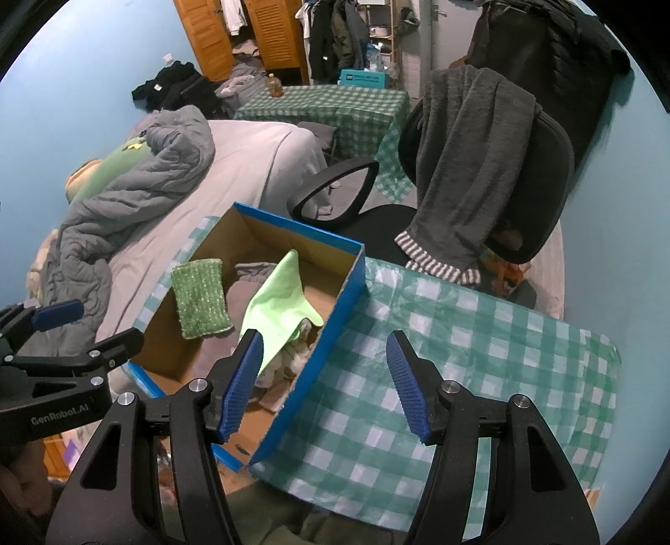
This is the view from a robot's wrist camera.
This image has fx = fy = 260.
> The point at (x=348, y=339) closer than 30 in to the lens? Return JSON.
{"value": true}
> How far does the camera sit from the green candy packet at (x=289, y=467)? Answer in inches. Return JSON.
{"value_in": null}
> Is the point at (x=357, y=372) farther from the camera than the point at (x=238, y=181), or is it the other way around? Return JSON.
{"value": "point at (x=238, y=181)"}
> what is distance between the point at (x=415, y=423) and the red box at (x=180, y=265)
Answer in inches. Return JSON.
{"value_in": null}
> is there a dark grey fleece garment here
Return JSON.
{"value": true}
